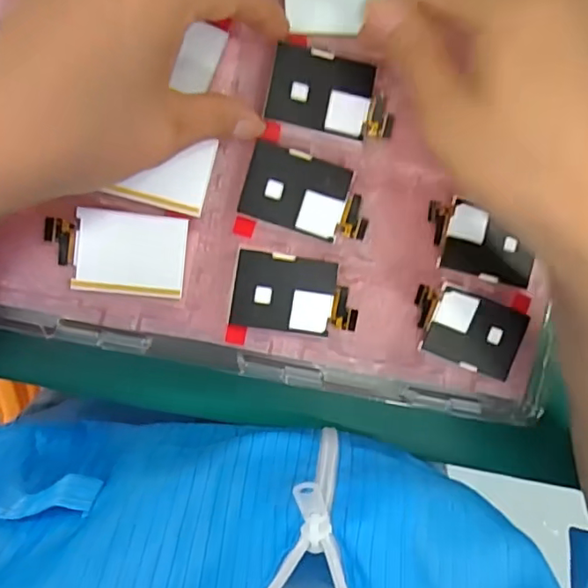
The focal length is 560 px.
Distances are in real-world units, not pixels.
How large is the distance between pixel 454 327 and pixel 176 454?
0.466ft

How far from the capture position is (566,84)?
178 mm

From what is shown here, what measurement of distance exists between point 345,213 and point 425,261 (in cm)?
4.5

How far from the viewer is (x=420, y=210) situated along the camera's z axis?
10.25 inches

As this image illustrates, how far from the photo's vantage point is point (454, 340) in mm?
268

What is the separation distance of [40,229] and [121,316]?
49 millimetres

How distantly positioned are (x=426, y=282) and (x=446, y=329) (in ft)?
0.080

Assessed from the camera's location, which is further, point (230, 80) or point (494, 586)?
point (230, 80)

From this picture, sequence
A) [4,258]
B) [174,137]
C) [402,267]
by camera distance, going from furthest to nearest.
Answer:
1. [402,267]
2. [4,258]
3. [174,137]

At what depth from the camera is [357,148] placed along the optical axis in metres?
0.258

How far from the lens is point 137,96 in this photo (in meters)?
0.181

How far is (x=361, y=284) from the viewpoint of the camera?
10.28 inches

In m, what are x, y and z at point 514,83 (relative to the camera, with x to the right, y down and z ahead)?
(0.070, -0.067, 0.179)

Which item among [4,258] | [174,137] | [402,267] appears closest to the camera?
[174,137]

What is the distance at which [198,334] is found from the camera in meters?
0.259

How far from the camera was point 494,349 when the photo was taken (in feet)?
0.893

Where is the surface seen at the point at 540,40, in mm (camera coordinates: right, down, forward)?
(78, -80, 177)

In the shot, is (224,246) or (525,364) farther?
(525,364)

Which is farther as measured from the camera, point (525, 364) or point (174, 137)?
point (525, 364)

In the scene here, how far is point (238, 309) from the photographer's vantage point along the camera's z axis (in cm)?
25.0

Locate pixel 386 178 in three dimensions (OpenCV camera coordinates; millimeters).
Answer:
(43, -53, 259)

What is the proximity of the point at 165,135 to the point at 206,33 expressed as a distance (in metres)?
0.067

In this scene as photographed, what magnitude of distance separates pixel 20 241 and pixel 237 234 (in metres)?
0.091
